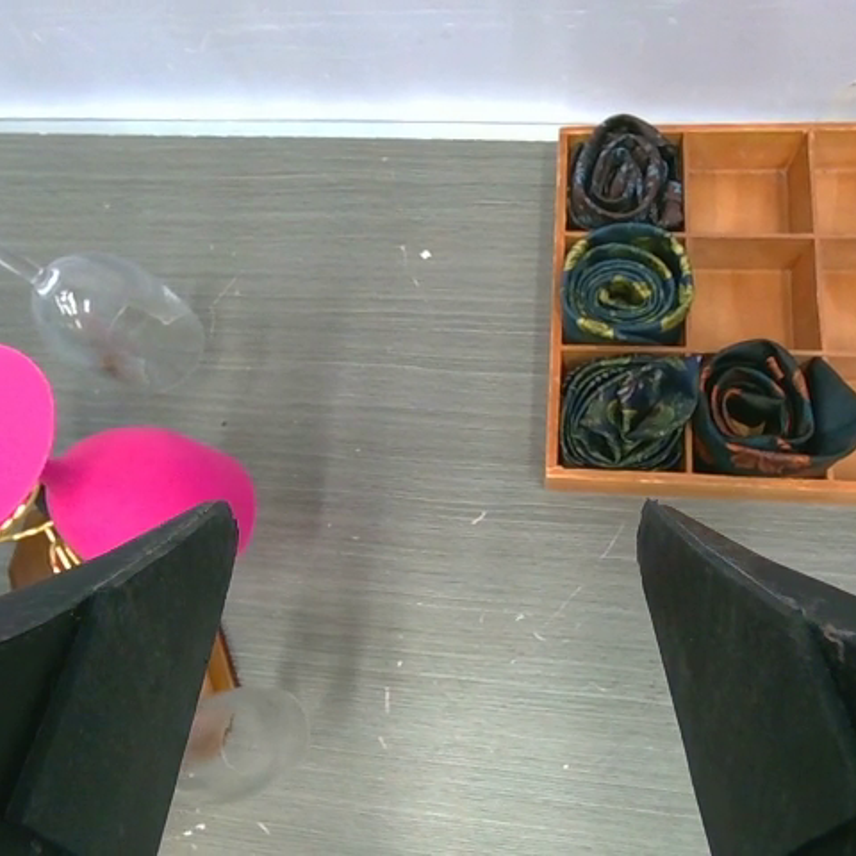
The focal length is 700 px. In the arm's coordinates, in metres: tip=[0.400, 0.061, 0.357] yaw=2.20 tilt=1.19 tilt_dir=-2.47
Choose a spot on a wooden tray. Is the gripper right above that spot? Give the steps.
Wooden tray: at (855, 245)
Where the gripper would land: (495, 618)
Error right in the picture ≈ 0.250 m
Error up in the picture ≈ 0.238 m
Picture right, in the arm's axes = (cos(yaw), sin(yaw)) = (cos(2.20), sin(2.20)) = (-0.589, 0.808)
Picture up, in the arm's axes = (-sin(yaw), cos(yaw)) = (-0.808, -0.589)
Move = error right × picture right + error up × picture up = 0.250 × (-0.589, 0.808) + 0.238 × (-0.808, -0.589) = (-0.340, 0.062) m
Goal = tip + move = (0.400, 0.061) + (-0.340, 0.062) = (0.060, 0.123) m
Length of the move = √((-0.340)² + 0.062²) = 0.346 m
Lined up (within 0.02 m)? 0.346 ≥ 0.02, so no
